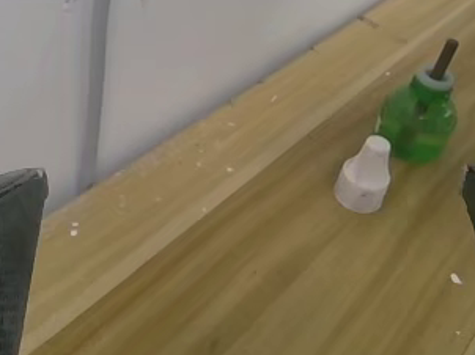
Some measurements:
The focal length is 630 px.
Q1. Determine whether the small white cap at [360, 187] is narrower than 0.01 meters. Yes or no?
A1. no

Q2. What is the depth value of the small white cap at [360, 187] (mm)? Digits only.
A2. 334

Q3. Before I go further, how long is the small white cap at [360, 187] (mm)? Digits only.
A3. 43

